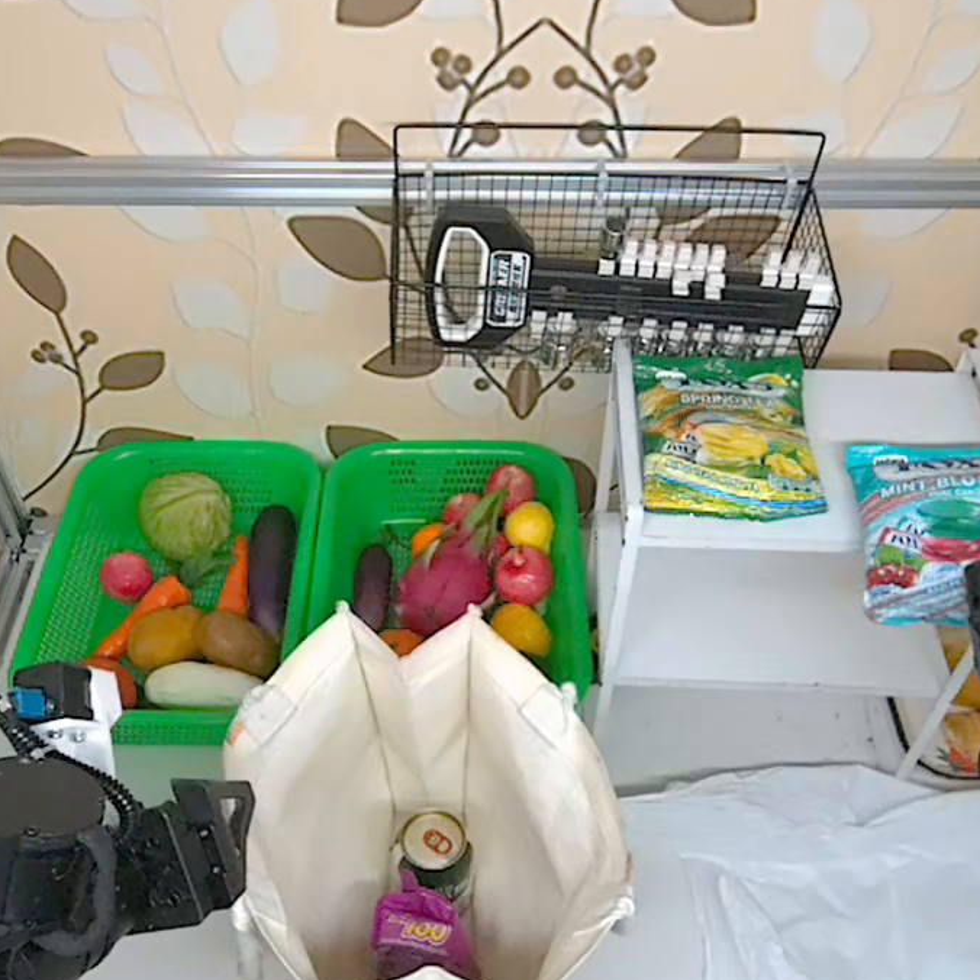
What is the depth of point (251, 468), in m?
1.17
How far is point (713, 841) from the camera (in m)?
0.93
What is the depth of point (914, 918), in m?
0.92
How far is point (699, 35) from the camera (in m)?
0.85
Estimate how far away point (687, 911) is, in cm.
92.3
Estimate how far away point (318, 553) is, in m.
1.07
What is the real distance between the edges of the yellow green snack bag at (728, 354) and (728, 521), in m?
0.17
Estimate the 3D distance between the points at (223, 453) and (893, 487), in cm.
71.9
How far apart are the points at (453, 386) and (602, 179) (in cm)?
27.8
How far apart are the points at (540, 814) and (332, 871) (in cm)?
19.4
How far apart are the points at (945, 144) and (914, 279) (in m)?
0.13
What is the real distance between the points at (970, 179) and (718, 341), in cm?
27.4
